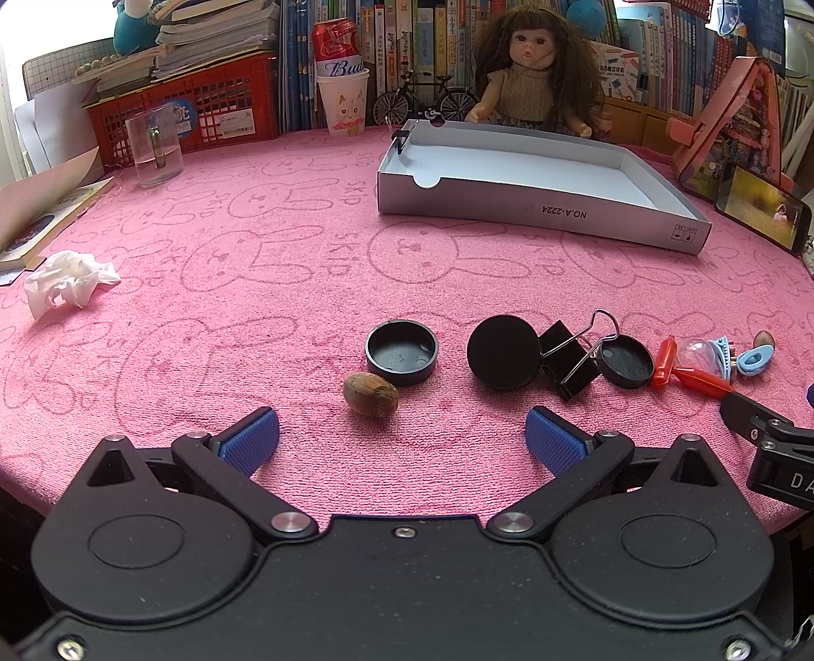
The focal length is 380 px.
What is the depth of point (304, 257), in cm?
25.4
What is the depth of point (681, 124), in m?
0.393
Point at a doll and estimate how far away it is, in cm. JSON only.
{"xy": [535, 67], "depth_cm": 41.9}
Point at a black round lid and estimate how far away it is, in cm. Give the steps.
Pixel: (504, 345)
Edges: (503, 315), (503, 390)
Size in pixels = 390 - 315 = 75 px
True size ~ 3.3 cm
Distance = focal length * true size / size in pixels = 380 * 3.3 / 75 = 16.7 cm
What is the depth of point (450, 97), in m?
0.535
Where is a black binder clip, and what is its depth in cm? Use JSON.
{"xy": [569, 365], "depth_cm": 16.5}
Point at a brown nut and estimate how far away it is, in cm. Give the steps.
Pixel: (371, 395)
Edges: (343, 390), (398, 399)
Size in pixels = sqrt((398 - 343)**2 + (399 - 390)**2) = 56 px
True size ~ 2.3 cm
Distance = focal length * true size / size in pixels = 380 * 2.3 / 56 = 15.6 cm
